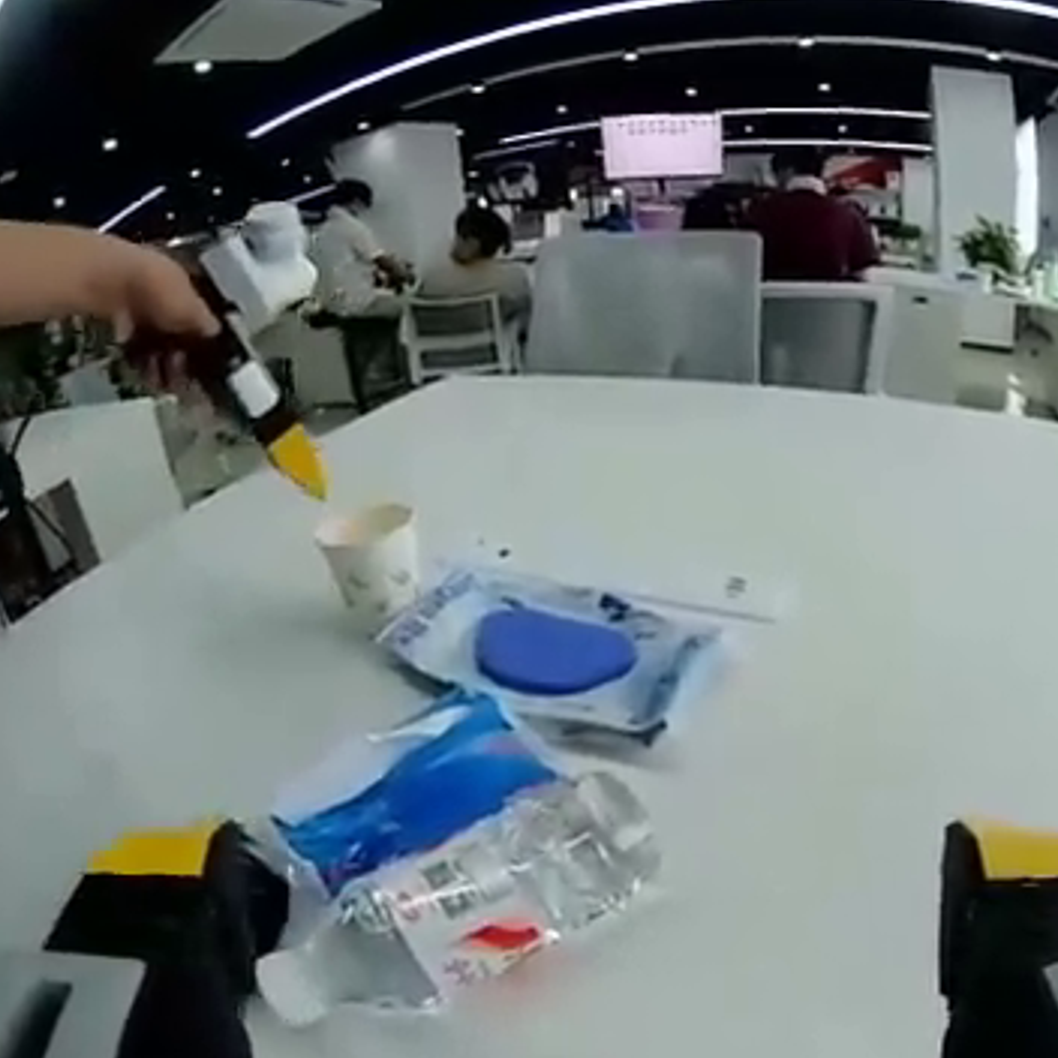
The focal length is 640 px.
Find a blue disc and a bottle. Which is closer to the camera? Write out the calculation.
Blue disc: at (530, 650), depth ≈ 41.5 cm
Bottle: at (428, 927), depth ≈ 20.4 cm
Compare the depths: 20.4 < 41.5
Closer: bottle
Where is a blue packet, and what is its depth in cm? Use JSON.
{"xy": [389, 795], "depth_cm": 28.4}
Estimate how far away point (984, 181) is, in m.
3.797
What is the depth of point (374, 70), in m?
3.647
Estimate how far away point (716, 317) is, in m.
1.119
